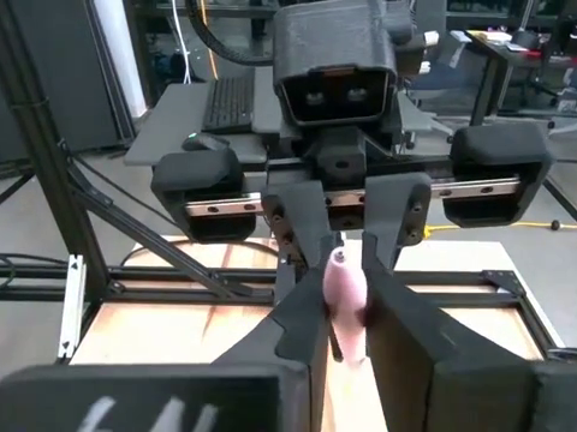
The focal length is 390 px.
The depth of the spot at (122, 61) is 3.00 metres.
The spot at (19, 173) appears at a camera distance of 2.85 metres.
In this image, the depth of the spot at (464, 187) is roughly 0.19 metres.
Of the spot at (450, 101) and the spot at (97, 31), the more distant from the viewpoint is the spot at (450, 101).
